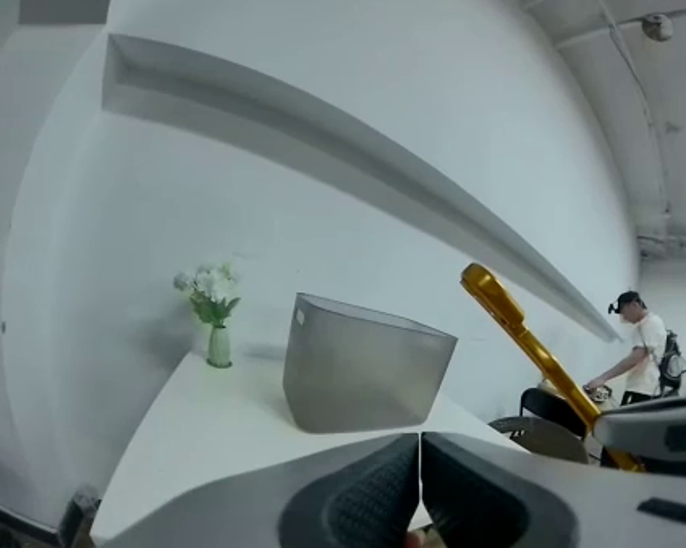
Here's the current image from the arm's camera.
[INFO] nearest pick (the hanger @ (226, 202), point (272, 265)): not found
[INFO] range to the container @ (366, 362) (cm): 43
